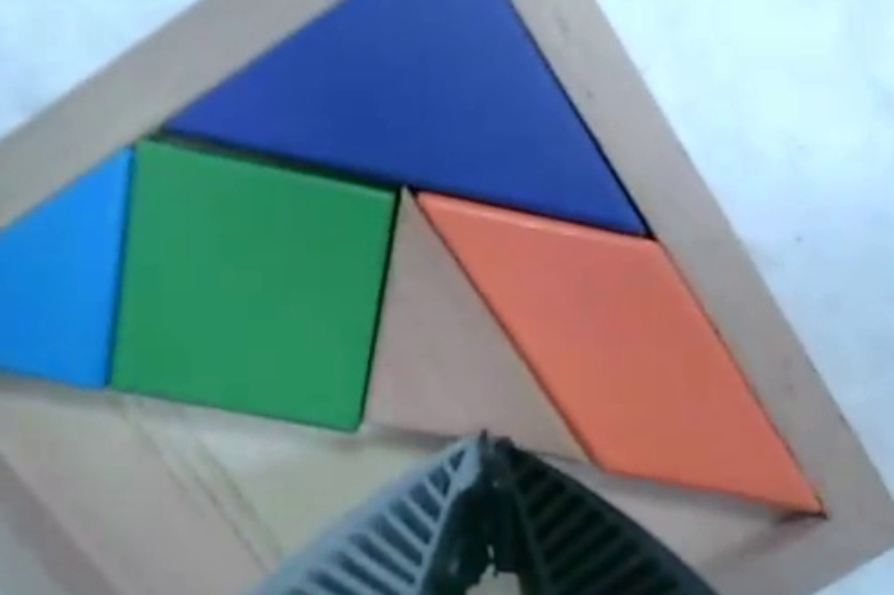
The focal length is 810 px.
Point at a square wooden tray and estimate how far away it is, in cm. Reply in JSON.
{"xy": [763, 338], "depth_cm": 11.8}
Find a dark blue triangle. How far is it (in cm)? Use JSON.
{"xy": [410, 80], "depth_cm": 10.8}
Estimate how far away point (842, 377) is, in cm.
13.0
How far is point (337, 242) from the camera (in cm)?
11.2
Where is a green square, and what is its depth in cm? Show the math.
Position in the image: (251, 303)
Endpoints: (122, 262), (381, 309)
Size in pixels = sqrt((381 - 122)^2 + (309 - 262)^2) = 263 px
True size: about 3.5 cm
Distance = focal length * true size / size in pixels = 810 * 3.5 / 263 = 10.8 cm
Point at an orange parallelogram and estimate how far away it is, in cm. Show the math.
Position in the image: (619, 348)
Endpoints: (550, 400), (697, 301)
Size in pixels = sqrt((697 - 550)^2 + (400 - 301)^2) = 177 px
True size: about 2.5 cm
Distance = focal length * true size / size in pixels = 810 * 2.5 / 177 = 11.4 cm
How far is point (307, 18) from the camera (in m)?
0.11
